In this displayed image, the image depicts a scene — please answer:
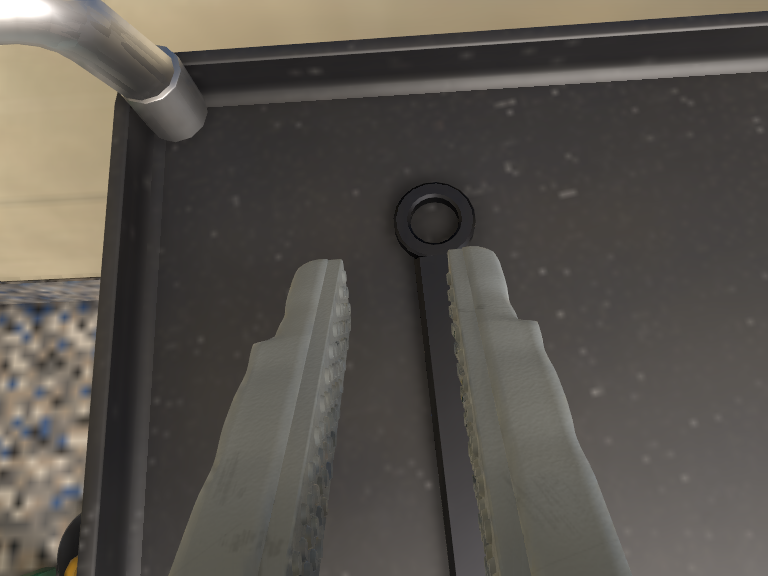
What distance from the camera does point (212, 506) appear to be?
0.09m

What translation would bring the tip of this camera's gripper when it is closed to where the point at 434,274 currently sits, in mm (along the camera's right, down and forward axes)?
(15, -4, 85)

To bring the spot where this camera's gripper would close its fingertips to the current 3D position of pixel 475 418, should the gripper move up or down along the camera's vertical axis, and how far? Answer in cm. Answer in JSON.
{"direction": "down", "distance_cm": 2.0}

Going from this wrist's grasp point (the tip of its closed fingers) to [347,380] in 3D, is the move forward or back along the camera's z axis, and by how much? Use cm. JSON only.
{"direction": "forward", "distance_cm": 8.5}

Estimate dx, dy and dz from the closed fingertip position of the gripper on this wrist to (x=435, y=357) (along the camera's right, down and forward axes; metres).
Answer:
(0.014, 0.025, 0.077)

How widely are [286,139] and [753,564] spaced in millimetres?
221

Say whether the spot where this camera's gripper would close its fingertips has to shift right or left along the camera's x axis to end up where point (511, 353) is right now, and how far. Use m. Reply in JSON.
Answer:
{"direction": "right", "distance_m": 0.018}

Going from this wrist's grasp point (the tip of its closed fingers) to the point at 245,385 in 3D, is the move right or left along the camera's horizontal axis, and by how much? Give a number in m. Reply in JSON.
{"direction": "left", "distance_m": 0.026}

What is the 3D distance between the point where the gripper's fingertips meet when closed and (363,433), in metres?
0.10

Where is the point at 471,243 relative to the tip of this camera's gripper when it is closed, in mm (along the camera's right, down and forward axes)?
(29, -16, 94)

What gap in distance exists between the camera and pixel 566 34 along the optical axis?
257 millimetres

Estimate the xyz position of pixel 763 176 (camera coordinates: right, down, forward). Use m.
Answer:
(0.139, -0.041, 0.260)

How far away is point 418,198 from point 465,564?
0.13 meters

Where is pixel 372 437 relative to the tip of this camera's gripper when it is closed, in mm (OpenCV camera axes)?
(-7, 53, 79)

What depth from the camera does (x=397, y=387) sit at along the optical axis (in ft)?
0.82

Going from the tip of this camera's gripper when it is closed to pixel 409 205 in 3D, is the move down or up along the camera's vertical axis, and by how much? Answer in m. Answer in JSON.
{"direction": "up", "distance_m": 0.030}

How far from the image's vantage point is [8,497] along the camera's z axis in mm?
1105

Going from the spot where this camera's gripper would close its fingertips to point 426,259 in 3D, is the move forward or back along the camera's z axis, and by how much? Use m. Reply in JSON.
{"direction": "forward", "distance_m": 0.086}

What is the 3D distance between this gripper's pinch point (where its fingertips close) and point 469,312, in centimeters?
3.6
